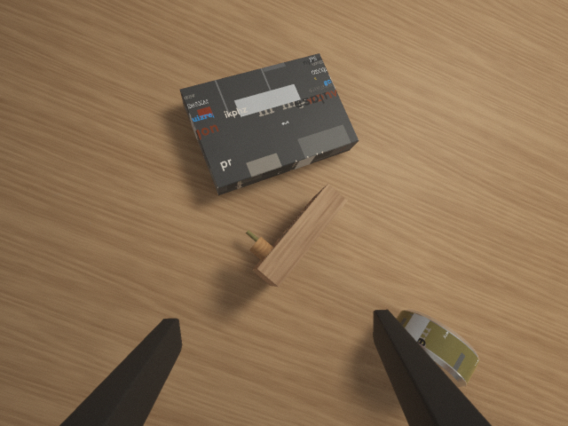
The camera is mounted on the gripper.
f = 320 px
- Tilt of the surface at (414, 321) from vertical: 24°
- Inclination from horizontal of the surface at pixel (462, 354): 5°
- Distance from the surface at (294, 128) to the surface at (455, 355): 285 millimeters
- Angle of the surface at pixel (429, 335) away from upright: 51°
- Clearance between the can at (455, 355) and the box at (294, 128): 197 millimeters
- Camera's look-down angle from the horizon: 75°
